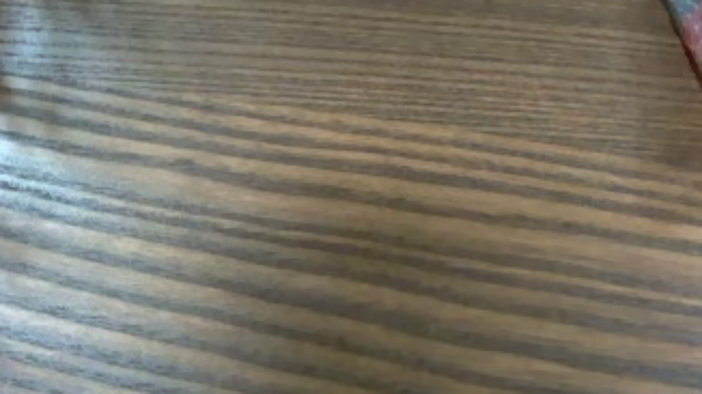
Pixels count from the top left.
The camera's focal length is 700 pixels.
depth to the point at x=507, y=274 - 174 mm
point-to-point distance the point at x=464, y=11–the point at x=507, y=274 - 73 mm
the point at x=80, y=298 depth (from camera) - 167 mm
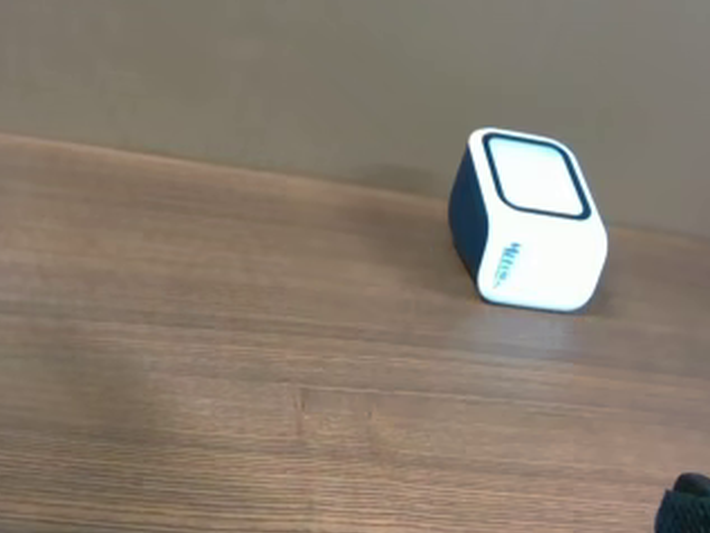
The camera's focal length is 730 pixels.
depth to the point at x=92, y=475 - 302 mm
point-to-point distance the point at x=538, y=449–the point at x=222, y=178 - 326 mm
the point at x=285, y=283 depth (from camera) - 470 mm
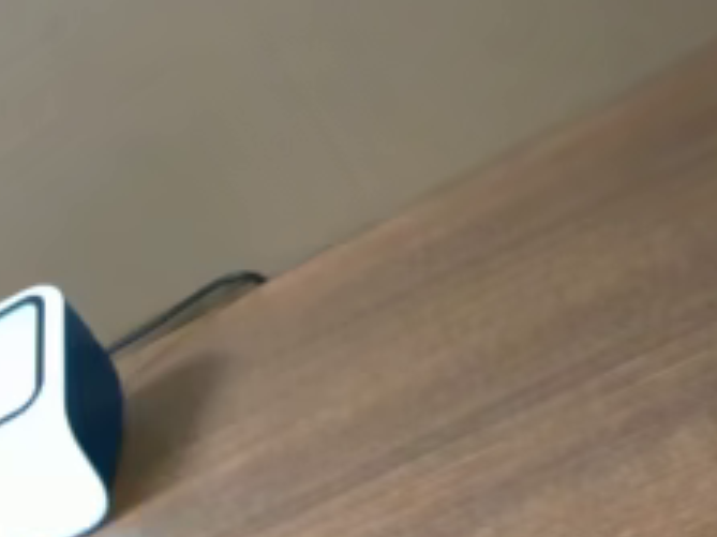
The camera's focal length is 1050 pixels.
depth to the point at x=262, y=53 - 591 mm
point-to-point distance the point at x=499, y=483–the point at x=262, y=53 - 302 mm
the point at x=78, y=393 depth (from camera) - 532 mm
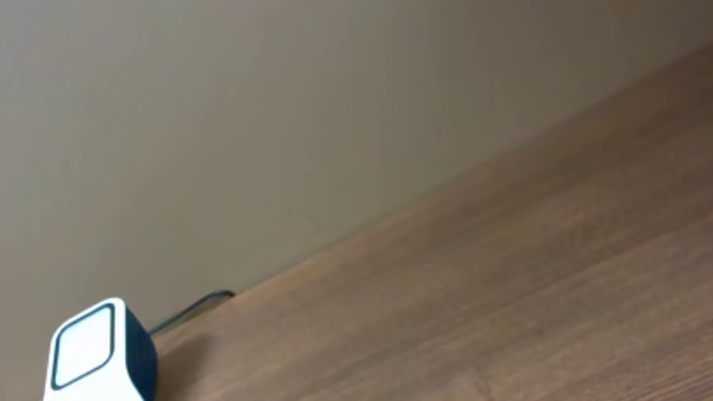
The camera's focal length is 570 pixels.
depth to the point at x=691, y=81 - 579 mm
point-to-point distance the point at x=482, y=72–the point at x=516, y=335 - 321 mm
the point at x=342, y=346 depth (from camera) - 450 mm
